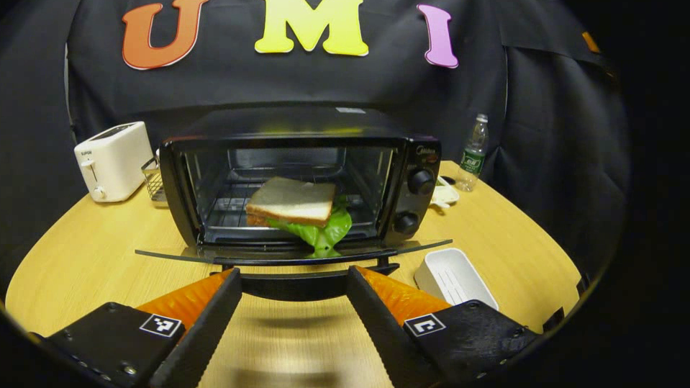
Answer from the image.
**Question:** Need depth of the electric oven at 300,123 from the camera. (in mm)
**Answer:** 258 mm

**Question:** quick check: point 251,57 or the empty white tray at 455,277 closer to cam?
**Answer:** the empty white tray at 455,277

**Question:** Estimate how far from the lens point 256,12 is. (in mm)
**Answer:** 382 mm

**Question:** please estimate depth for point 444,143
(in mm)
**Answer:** 769 mm

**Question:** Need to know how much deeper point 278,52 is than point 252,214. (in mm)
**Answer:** 191 mm

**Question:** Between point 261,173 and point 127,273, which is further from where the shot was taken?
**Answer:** point 261,173

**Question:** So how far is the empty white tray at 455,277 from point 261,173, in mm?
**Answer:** 381 mm

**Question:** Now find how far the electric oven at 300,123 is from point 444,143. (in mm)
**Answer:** 671 mm

